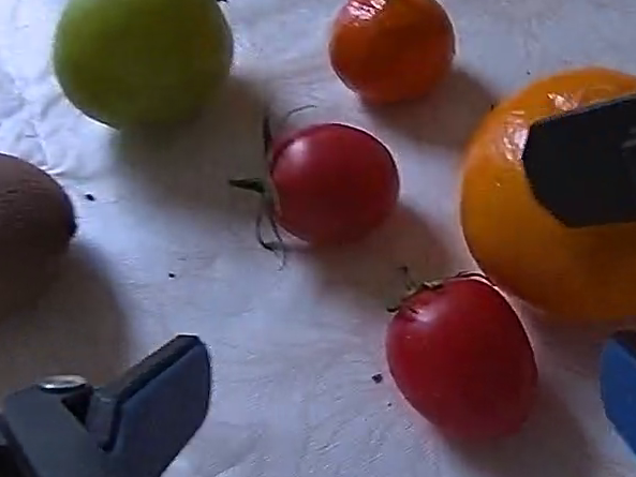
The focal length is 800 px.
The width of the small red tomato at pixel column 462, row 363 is 1.2 in.
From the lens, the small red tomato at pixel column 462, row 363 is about 6.4 in away.
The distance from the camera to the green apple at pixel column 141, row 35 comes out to 8.5 in.
